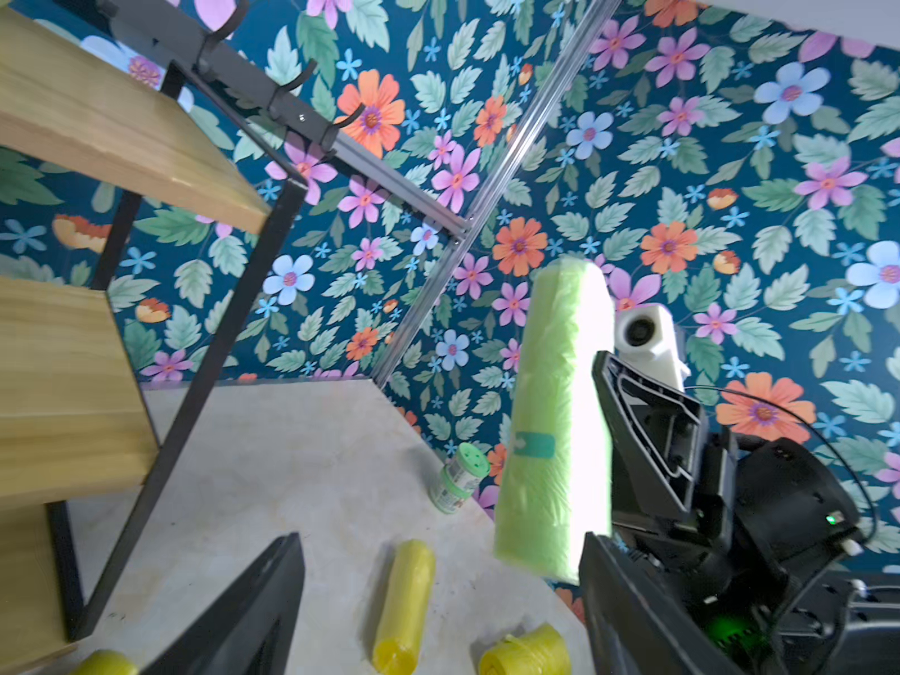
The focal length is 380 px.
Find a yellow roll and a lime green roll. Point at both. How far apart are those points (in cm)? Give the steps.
Yellow roll: at (396, 650), depth ≈ 39.9 cm
Lime green roll: at (554, 504), depth ≈ 14.4 cm
Difference across the image ≈ 26.6 cm
Depth difference = 39.9 - 14.4 = 25.5 cm
Distance = sqrt(difference across the image^2 + depth difference^2) = sqrt(26.6^2 + 25.5^2) = 36.8 cm
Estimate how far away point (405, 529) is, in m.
0.59
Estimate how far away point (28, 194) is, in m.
0.35
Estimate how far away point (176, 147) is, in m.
0.20
